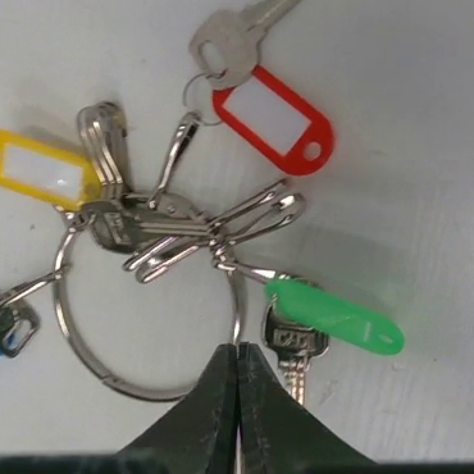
Prompt: Camera's view: is leftward or rightward the way to push the red key @ <263, 109> so it ends up touching the yellow key @ <48, 173>?
Response: leftward

Prompt: If this photo were flipped left to right, would the red key @ <263, 109> appear to the right or left of the yellow key @ <48, 173>?
Response: left

Prompt: A graduated filter darkens the photo progressively toward its top edge. Which of the yellow key @ <48, 173> or the green key @ <308, 305> gets darkened more?
Response: the yellow key

